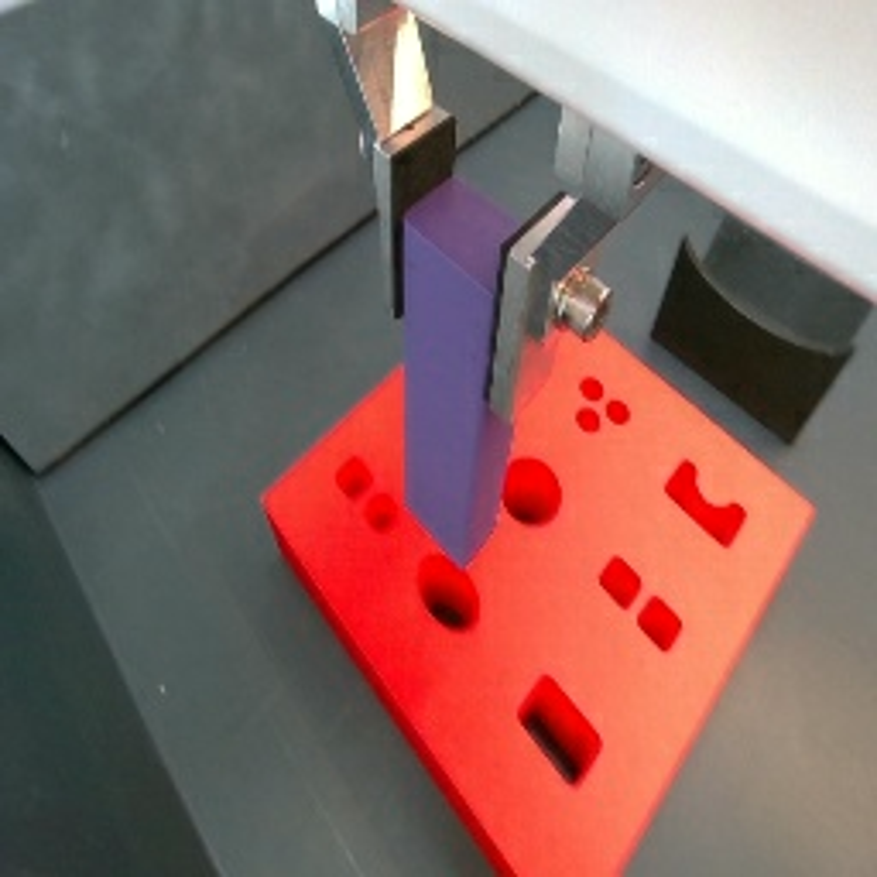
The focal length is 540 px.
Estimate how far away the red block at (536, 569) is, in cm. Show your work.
True span ≈ 22.5 cm
Edge pixels: (405, 728), (678, 398)
Span in the image = sqrt((678 - 405)^2 + (728 - 398)^2) = 428 px
Depth = focal length * true span / span in the image = 540 * 22.5 / 428 = 28.4 cm
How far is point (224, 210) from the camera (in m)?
0.43
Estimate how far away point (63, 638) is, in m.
0.29
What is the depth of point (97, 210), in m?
0.39
